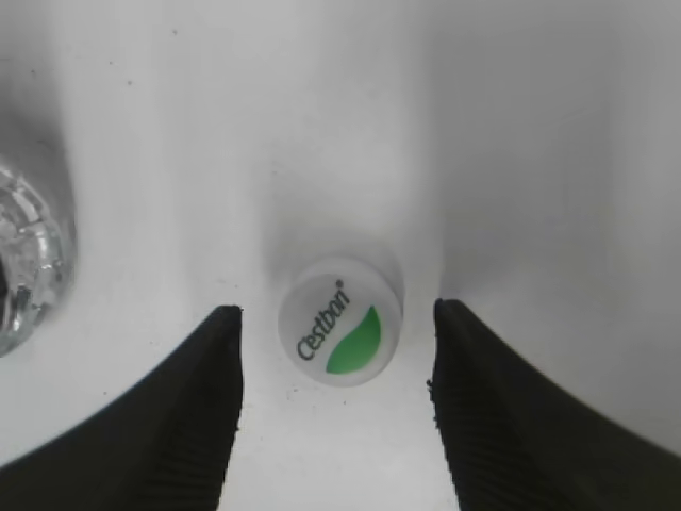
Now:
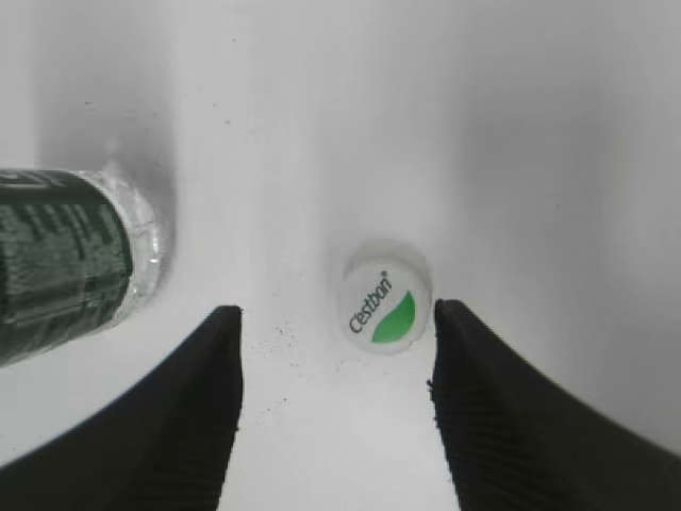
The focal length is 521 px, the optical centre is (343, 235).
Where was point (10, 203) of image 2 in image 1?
out of view
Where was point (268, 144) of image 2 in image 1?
[184, 112]
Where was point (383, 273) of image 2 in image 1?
[338, 283]
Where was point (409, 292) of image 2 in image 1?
[372, 307]
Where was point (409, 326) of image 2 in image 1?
[373, 351]
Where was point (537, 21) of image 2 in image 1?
out of view
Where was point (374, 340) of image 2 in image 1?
[329, 369]
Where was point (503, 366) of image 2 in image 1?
on the gripper
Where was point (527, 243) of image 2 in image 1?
[526, 238]
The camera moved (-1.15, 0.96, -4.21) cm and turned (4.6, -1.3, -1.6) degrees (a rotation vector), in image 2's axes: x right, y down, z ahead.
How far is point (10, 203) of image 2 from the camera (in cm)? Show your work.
Match in image 1: out of view, so can't triangulate
Depth by eye ≈ 13.3 cm
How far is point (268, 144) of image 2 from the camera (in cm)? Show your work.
Match in image 1: (184, 112)
Lens distortion: small
Without the rotation = (184, 112) rotated by (-4.6, 1.3, 1.6) degrees = (202, 152)
Disparity in x = 202 - 268 = -66 px
Pixels from centre = 202 - 343 = -141 px
Depth = (focal length * move right - pixels from centre * move ahead) / disparity = (521 * (-1.15) - (-141) * (-4.21)) / (-66) = (-599.15 - 593.61) / (-66) = -1192.76 / (-66) = 18.1 cm
